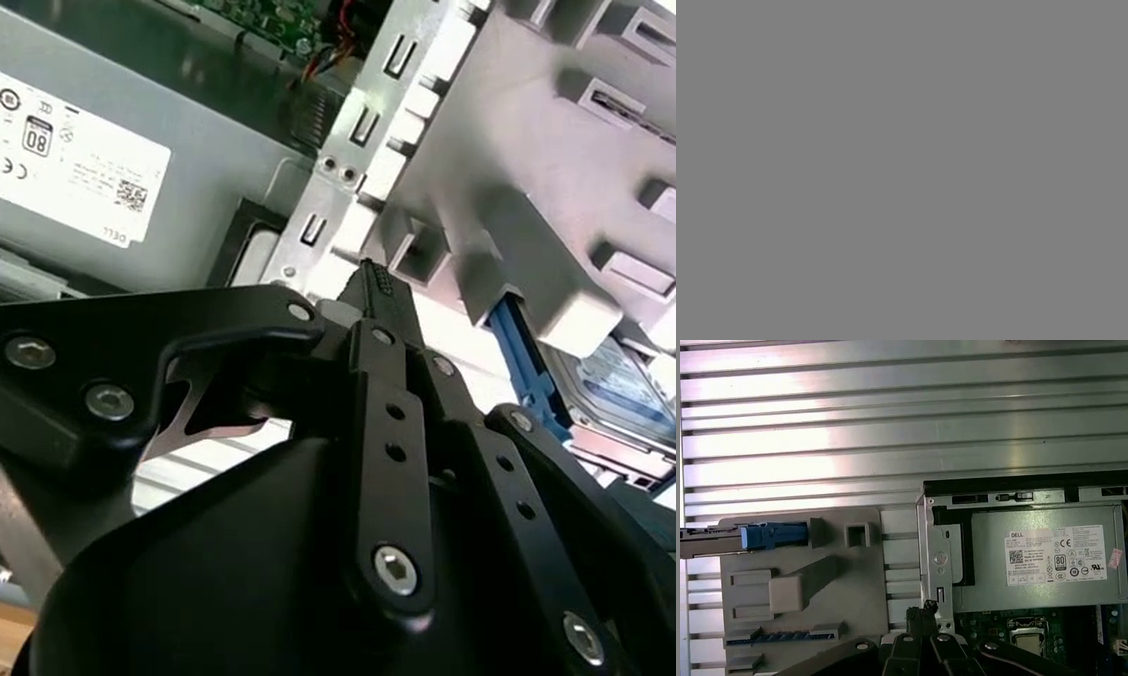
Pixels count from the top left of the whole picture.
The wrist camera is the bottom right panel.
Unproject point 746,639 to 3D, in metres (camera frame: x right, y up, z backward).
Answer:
(-0.194, -0.159, -0.340)

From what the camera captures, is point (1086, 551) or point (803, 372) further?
point (803, 372)

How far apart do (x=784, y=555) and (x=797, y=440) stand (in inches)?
6.12

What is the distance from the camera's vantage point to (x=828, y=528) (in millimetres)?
368

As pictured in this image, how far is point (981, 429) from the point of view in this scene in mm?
374

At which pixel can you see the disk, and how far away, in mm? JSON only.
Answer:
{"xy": [722, 539], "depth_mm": 219}

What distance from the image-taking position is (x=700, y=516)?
1.237 feet

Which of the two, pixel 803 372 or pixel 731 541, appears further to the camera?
pixel 803 372

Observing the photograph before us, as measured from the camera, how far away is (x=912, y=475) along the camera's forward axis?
1.224ft

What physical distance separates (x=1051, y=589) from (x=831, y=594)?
10.35 inches

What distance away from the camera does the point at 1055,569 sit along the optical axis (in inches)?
8.36

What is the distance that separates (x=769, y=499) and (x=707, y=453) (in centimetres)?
11.0

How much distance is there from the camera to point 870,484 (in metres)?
0.37

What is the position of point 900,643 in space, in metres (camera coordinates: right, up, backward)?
(-0.001, -0.054, -0.113)

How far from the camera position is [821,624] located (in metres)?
0.36

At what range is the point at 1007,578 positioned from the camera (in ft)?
0.70

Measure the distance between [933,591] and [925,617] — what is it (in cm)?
4.7

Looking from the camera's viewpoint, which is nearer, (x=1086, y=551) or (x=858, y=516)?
(x=1086, y=551)
